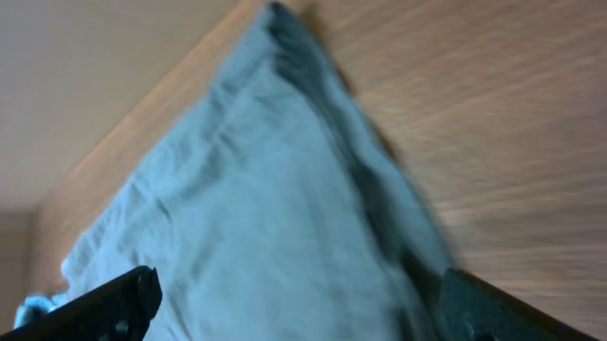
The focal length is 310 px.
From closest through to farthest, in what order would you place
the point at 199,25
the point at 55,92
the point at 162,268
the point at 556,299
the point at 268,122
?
the point at 556,299 < the point at 268,122 < the point at 199,25 < the point at 162,268 < the point at 55,92

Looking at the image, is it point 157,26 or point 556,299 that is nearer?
point 556,299

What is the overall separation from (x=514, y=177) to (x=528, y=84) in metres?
0.040

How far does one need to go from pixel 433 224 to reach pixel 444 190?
0.056ft

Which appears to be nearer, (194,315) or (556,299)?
(556,299)

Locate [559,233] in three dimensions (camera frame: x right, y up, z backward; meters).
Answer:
(0.102, -0.025, -0.120)

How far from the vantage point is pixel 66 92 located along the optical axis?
346mm

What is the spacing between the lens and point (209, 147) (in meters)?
0.270

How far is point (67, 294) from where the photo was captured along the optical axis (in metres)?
0.484

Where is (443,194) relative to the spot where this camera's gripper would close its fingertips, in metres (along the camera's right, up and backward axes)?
(0.069, 0.023, -0.054)

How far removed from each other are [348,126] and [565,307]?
0.419 ft

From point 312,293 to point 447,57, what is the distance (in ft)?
0.507

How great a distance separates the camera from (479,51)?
0.144m

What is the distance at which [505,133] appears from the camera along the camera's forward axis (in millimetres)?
135

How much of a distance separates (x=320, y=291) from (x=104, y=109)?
1.203 feet

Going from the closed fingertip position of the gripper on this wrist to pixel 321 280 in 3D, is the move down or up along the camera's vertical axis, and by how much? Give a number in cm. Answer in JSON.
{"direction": "down", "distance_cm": 3.4}

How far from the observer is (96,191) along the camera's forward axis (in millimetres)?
464

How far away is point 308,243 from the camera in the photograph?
0.198 m

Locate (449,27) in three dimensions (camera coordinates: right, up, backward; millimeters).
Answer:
(75, 72, -154)

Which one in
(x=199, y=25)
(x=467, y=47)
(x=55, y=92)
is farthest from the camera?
(x=55, y=92)

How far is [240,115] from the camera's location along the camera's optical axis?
0.826 feet

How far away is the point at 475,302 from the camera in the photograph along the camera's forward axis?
7.8cm

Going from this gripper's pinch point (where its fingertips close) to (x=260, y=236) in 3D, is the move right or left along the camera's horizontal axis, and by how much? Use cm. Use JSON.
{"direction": "left", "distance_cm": 2.9}

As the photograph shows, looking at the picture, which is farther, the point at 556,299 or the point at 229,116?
the point at 229,116

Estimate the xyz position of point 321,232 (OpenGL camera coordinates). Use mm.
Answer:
(13, -39, -192)

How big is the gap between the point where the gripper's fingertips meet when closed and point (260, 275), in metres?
0.138

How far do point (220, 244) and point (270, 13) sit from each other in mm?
188
